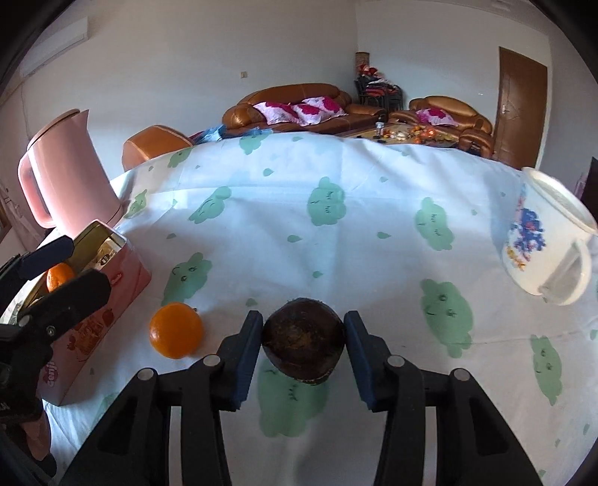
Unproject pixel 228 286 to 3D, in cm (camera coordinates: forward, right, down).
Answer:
(18.1, -6.0, 2.4)

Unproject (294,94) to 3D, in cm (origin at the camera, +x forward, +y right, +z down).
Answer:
(237.4, -9.1, -207.3)

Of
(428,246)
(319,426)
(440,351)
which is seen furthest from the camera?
(428,246)

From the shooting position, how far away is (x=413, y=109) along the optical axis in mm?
2723

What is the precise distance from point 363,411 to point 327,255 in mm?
129

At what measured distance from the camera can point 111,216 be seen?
28.9 centimetres

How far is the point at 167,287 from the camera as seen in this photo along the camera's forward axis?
185 millimetres

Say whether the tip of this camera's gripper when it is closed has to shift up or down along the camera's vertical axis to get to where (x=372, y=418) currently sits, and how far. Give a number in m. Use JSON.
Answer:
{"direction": "down", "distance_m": 0.053}

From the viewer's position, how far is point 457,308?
0.466 ft

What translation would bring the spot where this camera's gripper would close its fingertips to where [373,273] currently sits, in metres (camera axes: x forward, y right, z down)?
(0.049, 0.057, -0.024)

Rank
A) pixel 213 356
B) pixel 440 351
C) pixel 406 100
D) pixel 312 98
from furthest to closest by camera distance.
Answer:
pixel 406 100 > pixel 312 98 > pixel 440 351 > pixel 213 356

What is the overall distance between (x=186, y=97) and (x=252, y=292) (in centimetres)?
265.3

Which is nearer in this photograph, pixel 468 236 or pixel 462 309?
pixel 462 309

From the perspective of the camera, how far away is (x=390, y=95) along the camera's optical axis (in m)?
2.807

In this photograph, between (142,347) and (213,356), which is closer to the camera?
(213,356)

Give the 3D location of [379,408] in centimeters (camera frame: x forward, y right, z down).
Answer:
(6.2, 2.6, 5.1)

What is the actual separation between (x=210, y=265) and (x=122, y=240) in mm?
99

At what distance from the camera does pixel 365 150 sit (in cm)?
25.1

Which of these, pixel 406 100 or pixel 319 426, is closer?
pixel 319 426

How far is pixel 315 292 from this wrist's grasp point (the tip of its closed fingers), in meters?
0.043

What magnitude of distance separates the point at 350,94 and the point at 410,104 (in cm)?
110.6

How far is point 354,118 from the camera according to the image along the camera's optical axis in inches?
96.25

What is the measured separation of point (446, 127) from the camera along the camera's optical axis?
2.197 m

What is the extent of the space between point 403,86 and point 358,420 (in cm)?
441.6

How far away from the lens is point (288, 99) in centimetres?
231.8

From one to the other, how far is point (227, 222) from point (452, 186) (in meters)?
0.262

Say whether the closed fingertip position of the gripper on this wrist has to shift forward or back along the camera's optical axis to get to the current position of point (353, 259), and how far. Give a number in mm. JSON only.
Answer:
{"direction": "forward", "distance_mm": 63}
